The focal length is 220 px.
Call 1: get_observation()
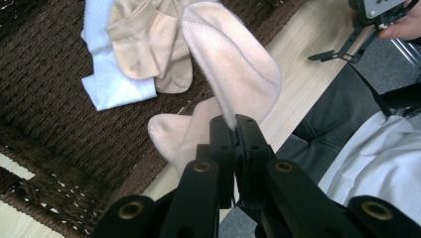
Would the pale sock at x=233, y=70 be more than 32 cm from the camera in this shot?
nope
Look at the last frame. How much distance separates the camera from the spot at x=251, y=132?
~9.5 cm
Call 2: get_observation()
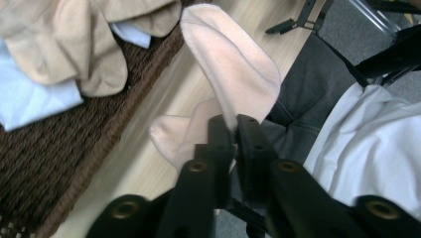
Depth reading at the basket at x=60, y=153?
~24.9 cm
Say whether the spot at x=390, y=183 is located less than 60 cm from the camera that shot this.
yep
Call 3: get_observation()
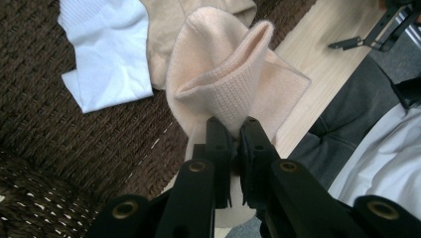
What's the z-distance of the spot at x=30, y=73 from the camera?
~23.7 cm
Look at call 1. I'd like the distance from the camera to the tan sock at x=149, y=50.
~27.0 cm
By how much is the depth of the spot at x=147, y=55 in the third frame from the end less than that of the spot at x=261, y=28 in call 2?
4.8 cm
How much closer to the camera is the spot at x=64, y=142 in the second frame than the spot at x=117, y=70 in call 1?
4.1 cm
